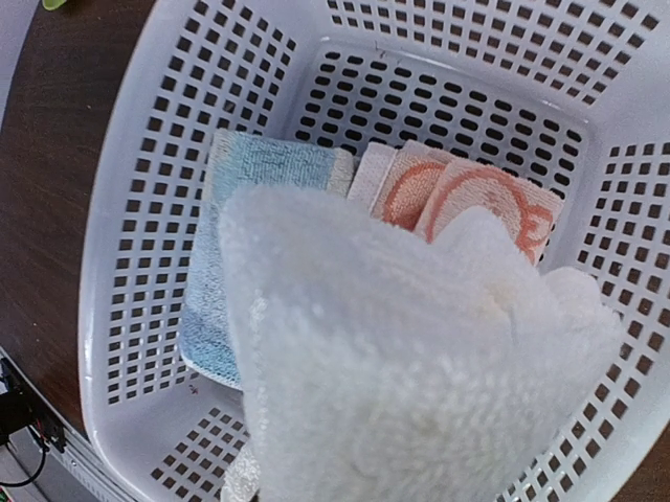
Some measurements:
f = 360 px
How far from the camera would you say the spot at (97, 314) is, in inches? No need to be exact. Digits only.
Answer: 6
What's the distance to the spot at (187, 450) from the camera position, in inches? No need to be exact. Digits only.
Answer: 8
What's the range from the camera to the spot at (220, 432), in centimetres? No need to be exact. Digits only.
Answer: 22
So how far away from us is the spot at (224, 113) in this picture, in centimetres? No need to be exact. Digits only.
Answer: 18
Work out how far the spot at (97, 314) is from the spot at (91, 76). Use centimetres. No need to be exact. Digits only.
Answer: 28
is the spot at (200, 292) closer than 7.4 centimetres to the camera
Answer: no
